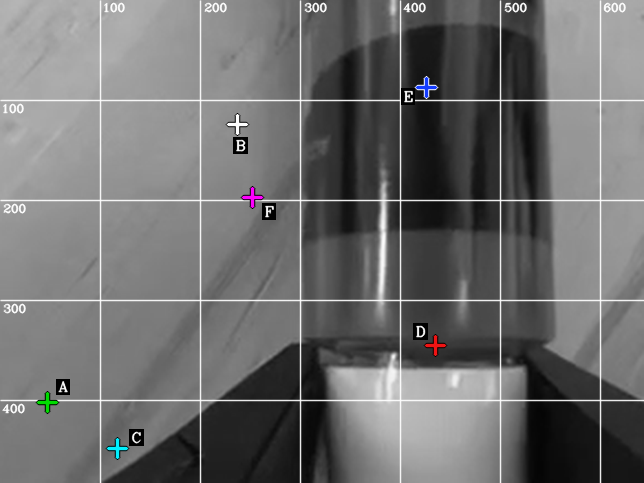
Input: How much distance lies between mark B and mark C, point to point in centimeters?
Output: ~4.8 centimeters
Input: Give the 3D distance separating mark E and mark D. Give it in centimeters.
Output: ~3.0 centimeters
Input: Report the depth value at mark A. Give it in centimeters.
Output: ~9.6 centimeters
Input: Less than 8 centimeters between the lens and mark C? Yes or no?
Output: no
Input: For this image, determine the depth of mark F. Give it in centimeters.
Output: ~10.2 centimeters
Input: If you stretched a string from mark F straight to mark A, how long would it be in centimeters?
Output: ~3.9 centimeters
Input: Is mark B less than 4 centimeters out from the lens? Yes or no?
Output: no
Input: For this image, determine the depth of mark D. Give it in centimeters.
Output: ~8.4 centimeters
